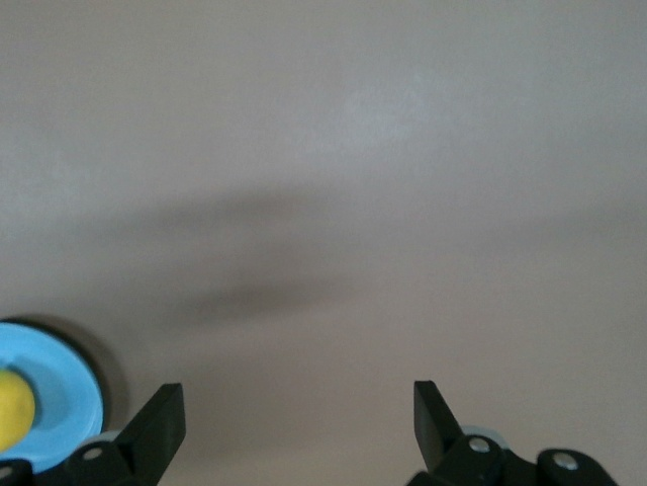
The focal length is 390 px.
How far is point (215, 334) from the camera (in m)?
0.444
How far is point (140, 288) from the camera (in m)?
0.431
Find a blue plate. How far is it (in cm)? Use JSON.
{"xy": [64, 384], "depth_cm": 44.4}
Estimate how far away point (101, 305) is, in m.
0.435
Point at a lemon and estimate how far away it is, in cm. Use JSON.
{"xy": [16, 395], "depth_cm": 41.2}
